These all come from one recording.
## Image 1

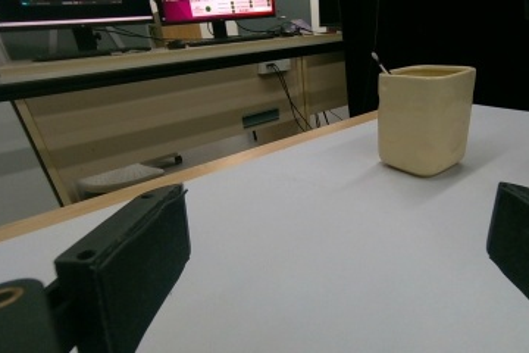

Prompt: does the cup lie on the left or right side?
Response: right

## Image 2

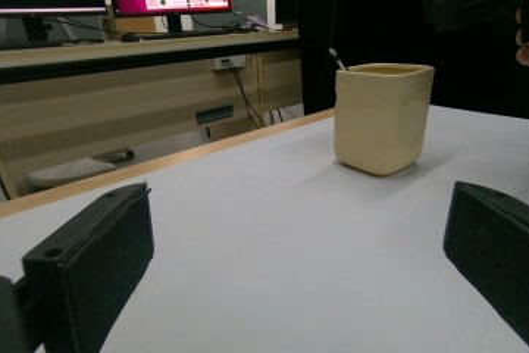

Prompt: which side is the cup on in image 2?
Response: right

